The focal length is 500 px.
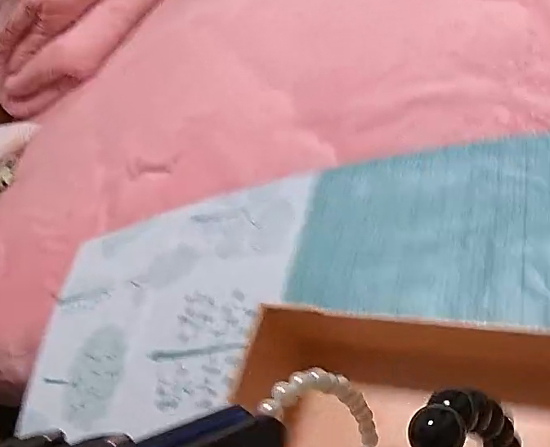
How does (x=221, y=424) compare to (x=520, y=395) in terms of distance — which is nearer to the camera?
(x=221, y=424)

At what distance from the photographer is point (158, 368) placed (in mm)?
328

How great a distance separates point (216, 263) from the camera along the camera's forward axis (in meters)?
0.356

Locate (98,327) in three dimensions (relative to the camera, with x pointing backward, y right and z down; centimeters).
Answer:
(-40.0, -15.1, 7.6)

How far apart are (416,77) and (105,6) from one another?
4.903 ft

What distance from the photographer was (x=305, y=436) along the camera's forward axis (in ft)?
0.772

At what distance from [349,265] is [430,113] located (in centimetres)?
30.7

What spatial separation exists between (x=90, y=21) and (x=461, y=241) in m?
1.736

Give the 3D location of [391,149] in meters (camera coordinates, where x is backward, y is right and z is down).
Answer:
(-0.526, 0.119, -0.081)

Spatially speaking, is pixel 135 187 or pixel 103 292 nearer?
pixel 103 292

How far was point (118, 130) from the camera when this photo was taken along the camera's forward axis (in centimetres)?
99.1

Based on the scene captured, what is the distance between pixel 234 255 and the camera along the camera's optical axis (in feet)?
1.147

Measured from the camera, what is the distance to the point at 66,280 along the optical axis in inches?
18.99

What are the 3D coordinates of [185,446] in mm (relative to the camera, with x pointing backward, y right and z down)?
(-133, -28, 61)

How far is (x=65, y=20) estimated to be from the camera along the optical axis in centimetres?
160.0

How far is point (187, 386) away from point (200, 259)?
0.323 ft

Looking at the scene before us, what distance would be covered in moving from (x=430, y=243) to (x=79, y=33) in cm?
168.5

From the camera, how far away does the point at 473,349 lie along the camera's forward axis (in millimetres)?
185

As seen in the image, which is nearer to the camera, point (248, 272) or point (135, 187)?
point (248, 272)

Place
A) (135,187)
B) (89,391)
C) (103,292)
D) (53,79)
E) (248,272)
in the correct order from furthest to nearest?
(53,79) → (135,187) → (103,292) → (89,391) → (248,272)

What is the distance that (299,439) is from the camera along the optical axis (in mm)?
236

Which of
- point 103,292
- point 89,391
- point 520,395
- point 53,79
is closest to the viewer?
point 520,395

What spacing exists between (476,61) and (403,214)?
0.356 metres
